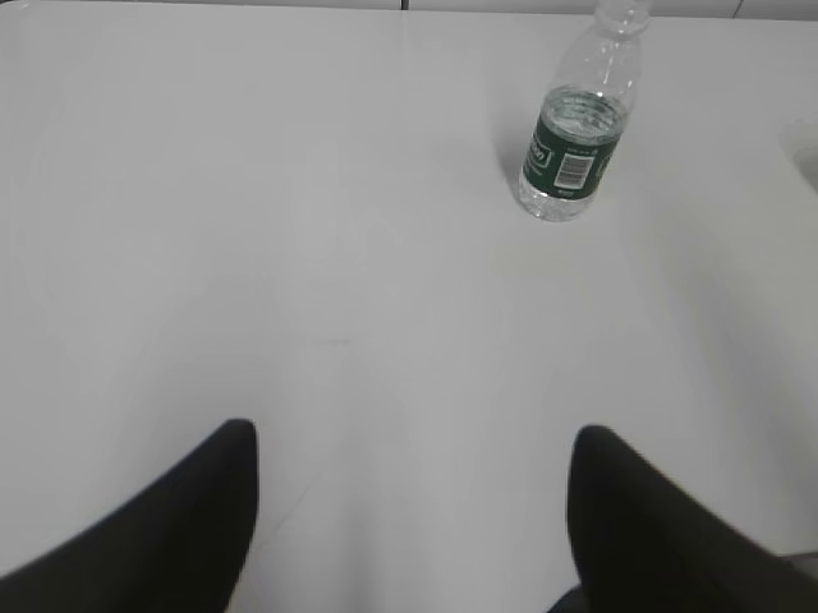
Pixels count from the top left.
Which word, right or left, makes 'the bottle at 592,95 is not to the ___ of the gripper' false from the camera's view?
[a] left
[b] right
[b]
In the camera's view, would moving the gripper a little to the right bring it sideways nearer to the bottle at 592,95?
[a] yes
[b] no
[a]
